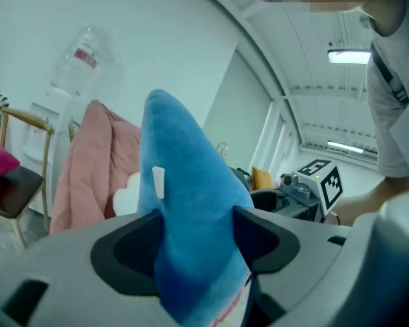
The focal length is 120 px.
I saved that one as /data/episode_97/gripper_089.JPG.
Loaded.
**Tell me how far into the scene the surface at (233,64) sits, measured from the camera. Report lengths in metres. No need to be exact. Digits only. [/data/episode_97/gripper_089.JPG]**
1.3

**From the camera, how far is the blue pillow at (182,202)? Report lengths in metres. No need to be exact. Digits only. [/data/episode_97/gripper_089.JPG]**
0.1

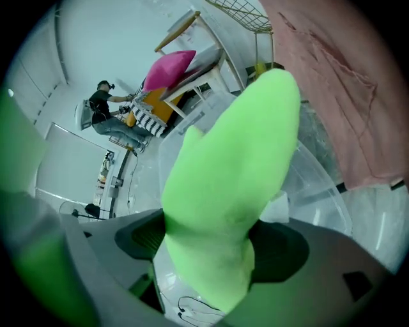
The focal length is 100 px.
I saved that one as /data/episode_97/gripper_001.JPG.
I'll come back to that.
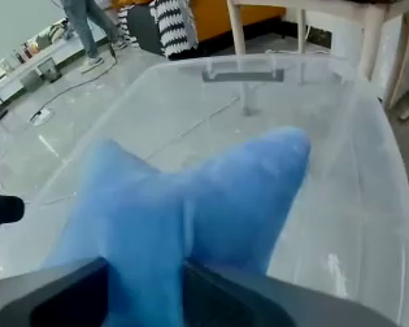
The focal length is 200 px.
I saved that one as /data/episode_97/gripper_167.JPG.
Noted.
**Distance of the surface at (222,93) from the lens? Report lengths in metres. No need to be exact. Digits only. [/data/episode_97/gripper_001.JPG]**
0.4

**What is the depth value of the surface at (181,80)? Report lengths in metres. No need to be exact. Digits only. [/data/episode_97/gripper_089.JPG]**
0.9

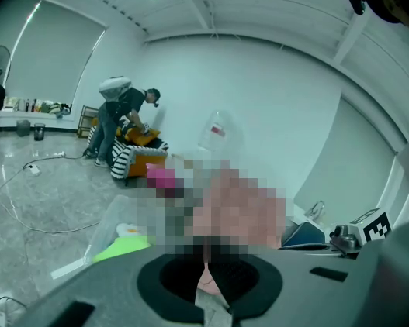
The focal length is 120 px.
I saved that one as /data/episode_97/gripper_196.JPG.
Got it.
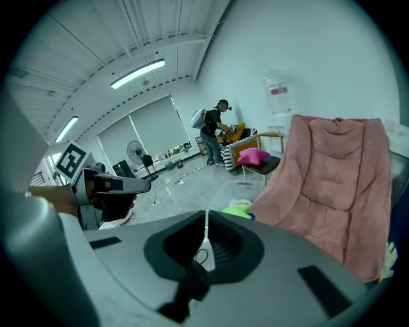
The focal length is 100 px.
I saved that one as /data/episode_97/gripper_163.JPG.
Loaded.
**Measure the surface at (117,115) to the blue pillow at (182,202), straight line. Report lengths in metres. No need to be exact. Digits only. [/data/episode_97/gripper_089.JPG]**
0.5

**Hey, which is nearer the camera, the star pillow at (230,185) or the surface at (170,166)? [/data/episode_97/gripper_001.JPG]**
star pillow at (230,185)

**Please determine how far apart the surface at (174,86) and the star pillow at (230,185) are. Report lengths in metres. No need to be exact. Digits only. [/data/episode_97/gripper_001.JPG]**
0.5

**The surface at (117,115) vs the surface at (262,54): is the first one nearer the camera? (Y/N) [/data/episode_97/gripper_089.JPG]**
Y

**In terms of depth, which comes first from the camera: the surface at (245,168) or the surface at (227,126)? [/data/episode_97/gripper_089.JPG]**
surface at (227,126)

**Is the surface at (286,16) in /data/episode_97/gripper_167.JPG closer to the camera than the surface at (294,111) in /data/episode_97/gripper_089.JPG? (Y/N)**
Y

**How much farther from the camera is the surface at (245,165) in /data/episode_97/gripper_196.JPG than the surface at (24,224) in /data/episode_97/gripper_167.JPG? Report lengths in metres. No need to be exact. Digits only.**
1.2

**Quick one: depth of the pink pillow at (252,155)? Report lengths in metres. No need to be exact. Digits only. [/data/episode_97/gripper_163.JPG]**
0.9

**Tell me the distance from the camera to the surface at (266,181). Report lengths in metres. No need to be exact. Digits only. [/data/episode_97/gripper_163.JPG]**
0.8

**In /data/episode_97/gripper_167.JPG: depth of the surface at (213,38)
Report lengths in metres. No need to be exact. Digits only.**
0.9

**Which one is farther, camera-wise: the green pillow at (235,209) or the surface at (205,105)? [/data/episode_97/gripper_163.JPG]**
surface at (205,105)

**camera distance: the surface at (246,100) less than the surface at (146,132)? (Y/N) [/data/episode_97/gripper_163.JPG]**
Y

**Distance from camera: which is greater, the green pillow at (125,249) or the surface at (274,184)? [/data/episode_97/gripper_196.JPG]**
surface at (274,184)

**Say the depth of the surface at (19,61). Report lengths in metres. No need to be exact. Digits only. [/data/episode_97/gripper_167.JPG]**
1.8

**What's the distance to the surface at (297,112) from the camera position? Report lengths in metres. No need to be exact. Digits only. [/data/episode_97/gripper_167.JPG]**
0.4

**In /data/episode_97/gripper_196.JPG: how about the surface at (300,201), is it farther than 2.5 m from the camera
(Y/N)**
N

